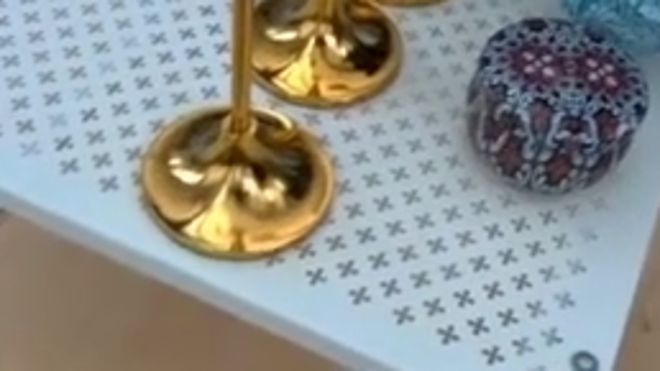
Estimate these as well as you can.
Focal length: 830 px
With x growing to the right, is centre_x minus the dark patterned round tin at (x=556, y=88)'s x less than zero?
yes
Someone facing the camera is told to glance toward the dark patterned round tin at (x=556, y=88). With 12 o'clock straight ahead, should they glance nearer 9 o'clock or 3 o'clock?
9 o'clock
